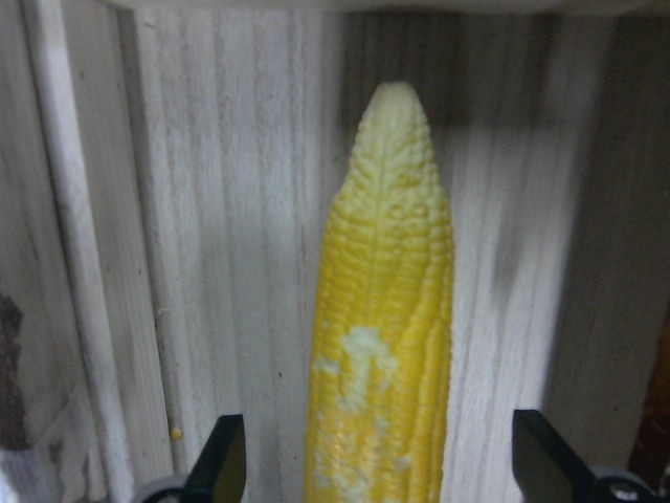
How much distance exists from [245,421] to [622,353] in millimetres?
162

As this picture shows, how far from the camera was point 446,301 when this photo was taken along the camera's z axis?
123 mm

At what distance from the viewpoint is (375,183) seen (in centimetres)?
11.8

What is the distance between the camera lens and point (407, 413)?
12.2 centimetres

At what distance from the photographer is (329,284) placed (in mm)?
126

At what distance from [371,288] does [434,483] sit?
2.23 inches

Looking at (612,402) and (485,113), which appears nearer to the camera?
(485,113)

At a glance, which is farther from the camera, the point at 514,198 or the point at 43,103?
the point at 514,198

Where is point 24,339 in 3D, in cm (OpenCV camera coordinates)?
(-8.0, 2.2, 12.3)

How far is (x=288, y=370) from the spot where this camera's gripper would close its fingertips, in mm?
51

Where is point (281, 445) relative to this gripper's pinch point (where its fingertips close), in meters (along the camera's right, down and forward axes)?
(-0.037, 0.025, 0.048)

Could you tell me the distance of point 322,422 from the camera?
0.130 meters

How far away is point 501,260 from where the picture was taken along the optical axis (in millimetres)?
188

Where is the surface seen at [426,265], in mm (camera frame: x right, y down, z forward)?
(22, 3, 119)

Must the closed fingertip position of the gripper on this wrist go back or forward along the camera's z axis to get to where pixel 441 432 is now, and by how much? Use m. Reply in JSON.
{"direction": "back", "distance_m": 0.032}

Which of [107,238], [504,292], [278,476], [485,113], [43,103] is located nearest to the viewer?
[43,103]

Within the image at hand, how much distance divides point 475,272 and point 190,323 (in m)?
0.112

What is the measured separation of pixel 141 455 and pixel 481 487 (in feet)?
0.488

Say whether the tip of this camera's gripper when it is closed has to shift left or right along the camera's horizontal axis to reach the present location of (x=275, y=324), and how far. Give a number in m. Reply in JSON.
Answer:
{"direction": "left", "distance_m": 0.037}

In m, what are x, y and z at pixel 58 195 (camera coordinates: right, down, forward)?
(-0.077, -0.016, 0.134)

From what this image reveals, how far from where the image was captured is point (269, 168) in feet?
0.563

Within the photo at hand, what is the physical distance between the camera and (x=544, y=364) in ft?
0.671

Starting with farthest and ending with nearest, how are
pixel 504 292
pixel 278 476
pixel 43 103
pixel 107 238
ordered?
1. pixel 278 476
2. pixel 504 292
3. pixel 107 238
4. pixel 43 103

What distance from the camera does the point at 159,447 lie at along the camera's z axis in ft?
0.631

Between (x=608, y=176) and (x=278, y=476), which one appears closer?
(x=608, y=176)

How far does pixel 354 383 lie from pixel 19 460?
3.53 inches

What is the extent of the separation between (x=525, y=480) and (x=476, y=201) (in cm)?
9.4
